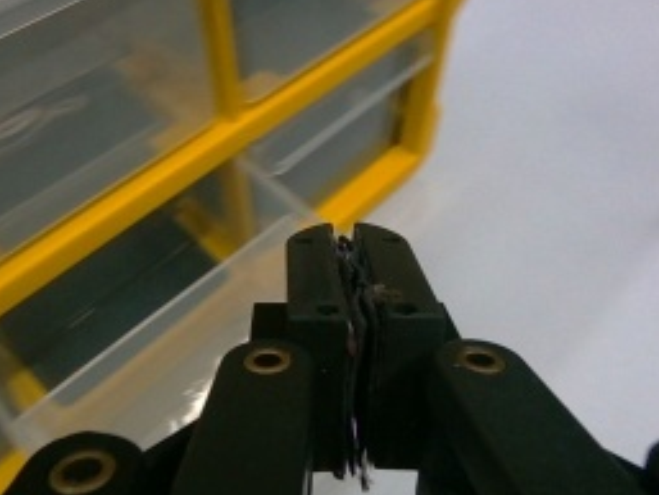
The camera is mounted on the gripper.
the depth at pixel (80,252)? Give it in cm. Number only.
17.9
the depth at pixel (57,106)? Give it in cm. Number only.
15.3
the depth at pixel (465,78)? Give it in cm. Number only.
41.3
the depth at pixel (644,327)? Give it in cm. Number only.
30.0
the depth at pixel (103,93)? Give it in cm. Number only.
16.2
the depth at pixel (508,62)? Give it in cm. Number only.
42.5
